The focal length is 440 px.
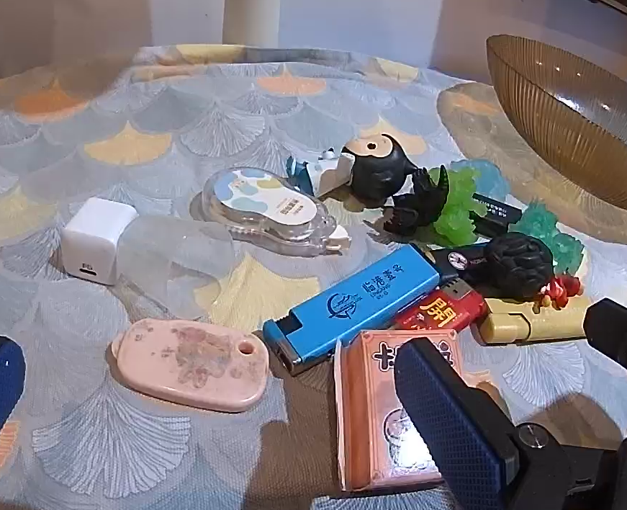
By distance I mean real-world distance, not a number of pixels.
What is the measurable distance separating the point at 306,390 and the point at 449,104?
1.043ft

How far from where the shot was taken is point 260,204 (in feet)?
0.713

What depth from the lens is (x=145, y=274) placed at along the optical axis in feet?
0.617

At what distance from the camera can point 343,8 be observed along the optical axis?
420 mm

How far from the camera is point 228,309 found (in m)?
0.184

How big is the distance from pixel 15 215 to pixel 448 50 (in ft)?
1.652

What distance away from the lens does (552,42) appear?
528 mm

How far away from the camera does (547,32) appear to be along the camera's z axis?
1.688 ft

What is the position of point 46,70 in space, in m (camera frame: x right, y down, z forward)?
(-0.217, -0.153, 0.294)

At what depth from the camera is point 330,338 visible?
0.170 metres

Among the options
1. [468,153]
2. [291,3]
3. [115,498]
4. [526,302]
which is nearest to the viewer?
[115,498]

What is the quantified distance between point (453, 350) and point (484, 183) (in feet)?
0.488

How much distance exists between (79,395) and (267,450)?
0.231 ft

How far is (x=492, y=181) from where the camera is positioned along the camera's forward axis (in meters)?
0.270

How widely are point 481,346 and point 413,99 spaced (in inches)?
10.03

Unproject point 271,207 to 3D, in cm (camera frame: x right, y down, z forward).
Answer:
(-2.1, -2.4, 21.6)

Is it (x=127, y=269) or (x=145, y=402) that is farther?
(x=127, y=269)

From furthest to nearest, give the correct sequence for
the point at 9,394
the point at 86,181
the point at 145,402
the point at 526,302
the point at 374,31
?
the point at 374,31, the point at 86,181, the point at 526,302, the point at 145,402, the point at 9,394

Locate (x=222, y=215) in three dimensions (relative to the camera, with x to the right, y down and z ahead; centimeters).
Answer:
(-4.5, -1.9, 21.6)

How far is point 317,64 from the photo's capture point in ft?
1.191

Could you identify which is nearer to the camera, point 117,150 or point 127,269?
point 127,269

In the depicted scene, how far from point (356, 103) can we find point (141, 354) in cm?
25.8
